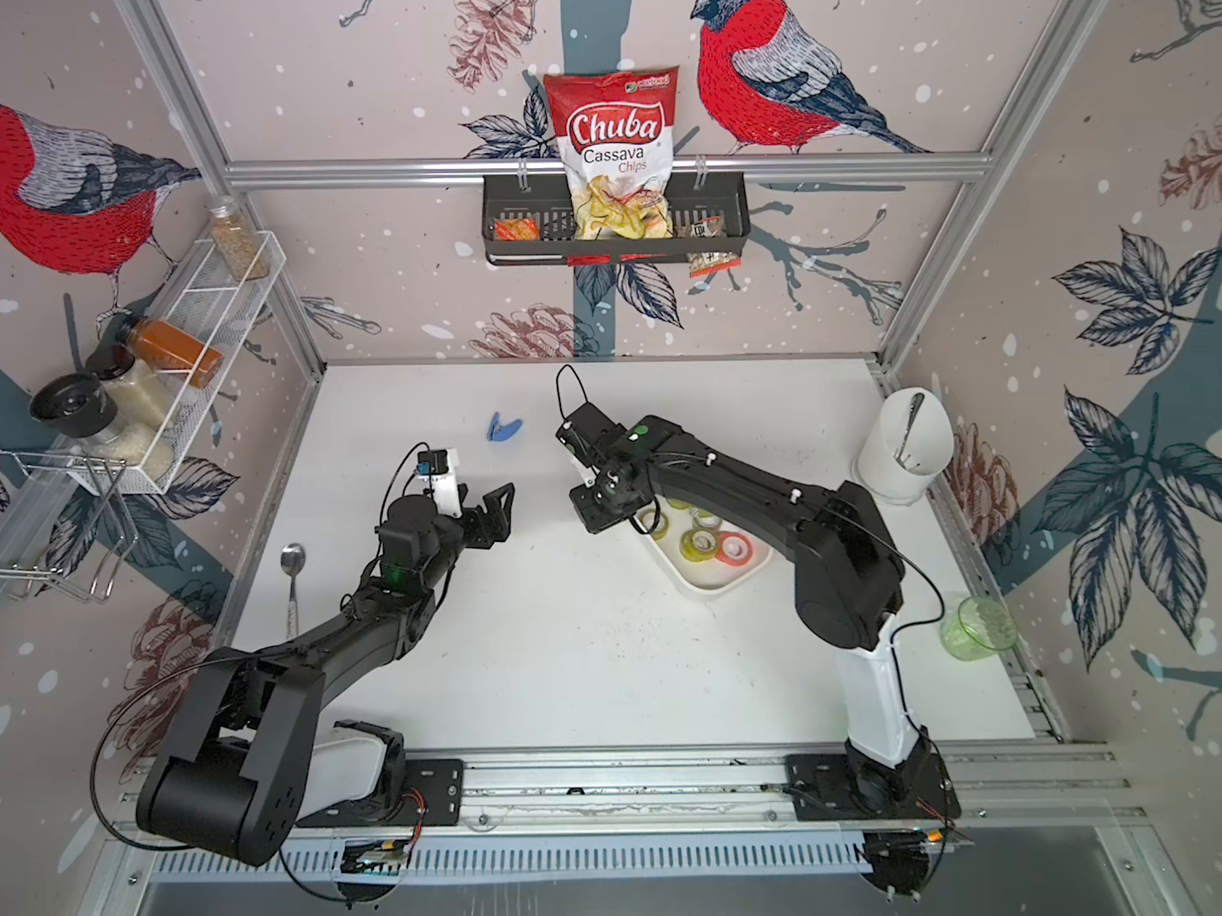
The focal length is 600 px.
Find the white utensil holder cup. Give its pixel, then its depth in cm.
(906, 449), 97.8 cm
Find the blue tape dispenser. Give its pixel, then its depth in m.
(499, 434), 1.089 m
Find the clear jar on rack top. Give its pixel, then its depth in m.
(234, 235), 0.854 m
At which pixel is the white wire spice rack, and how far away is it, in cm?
(223, 287), 89.6 cm
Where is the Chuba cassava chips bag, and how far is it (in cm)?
(616, 195), 87.6 cm
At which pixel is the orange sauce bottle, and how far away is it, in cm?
(164, 347), 72.8 cm
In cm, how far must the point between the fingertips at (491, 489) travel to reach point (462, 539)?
12.2
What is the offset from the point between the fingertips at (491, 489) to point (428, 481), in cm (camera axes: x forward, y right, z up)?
-12.2, -6.2, 2.6
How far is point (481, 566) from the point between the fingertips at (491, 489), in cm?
14.5
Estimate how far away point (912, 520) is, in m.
0.993
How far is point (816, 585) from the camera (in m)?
0.513
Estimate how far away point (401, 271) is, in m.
1.126
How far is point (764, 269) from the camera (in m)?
1.135
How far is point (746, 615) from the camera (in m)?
0.895
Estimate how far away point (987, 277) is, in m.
0.981
